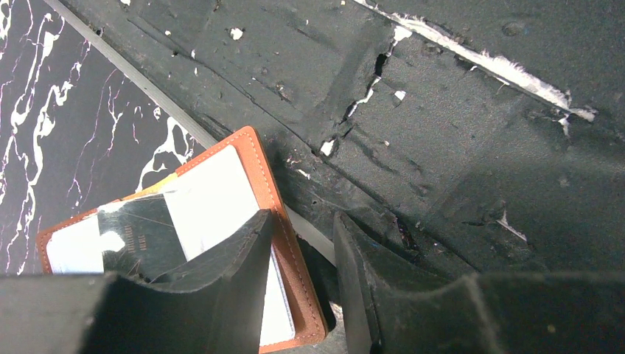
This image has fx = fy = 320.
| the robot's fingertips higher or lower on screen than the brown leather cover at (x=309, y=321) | Higher. |
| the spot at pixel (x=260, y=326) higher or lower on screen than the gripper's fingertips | Lower. |
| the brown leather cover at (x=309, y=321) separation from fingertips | 5 cm. |
